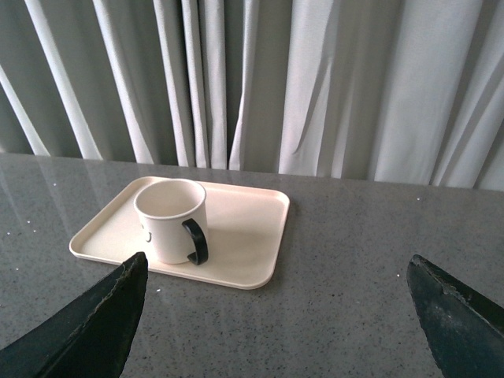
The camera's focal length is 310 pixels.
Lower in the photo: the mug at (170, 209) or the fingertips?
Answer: In the photo, the fingertips appear lower than the mug at (170, 209).
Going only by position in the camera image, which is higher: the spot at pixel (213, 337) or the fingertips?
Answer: The fingertips are higher in the camera image.
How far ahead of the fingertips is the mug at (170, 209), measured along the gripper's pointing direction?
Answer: The mug at (170, 209): 30.9 centimetres.
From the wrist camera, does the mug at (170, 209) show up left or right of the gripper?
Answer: The mug at (170, 209)? left.
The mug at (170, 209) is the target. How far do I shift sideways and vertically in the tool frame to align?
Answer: It's 12.9 centimetres left and 18.1 centimetres down.
